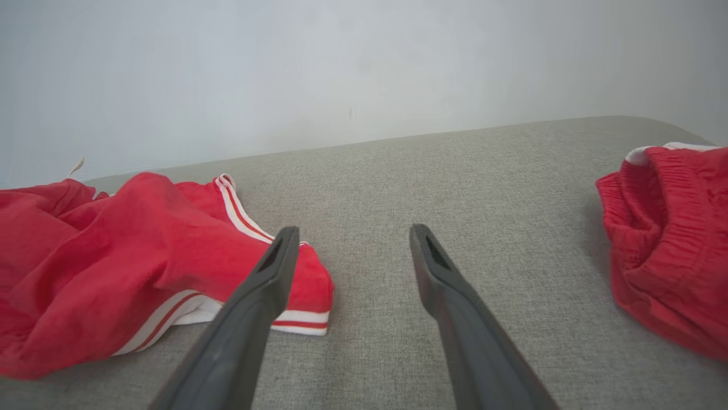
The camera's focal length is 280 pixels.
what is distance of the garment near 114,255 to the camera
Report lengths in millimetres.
The camera is 175 millimetres from the garment near 114,255.
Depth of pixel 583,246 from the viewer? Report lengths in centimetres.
It's about 18.7 centimetres away.
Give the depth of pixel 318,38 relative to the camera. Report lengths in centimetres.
Depth: 47.9 centimetres.
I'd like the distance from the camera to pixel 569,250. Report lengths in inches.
7.3 inches or so.
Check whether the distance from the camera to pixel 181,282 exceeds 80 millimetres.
yes
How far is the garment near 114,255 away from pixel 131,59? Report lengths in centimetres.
Looks like 54.7 centimetres.
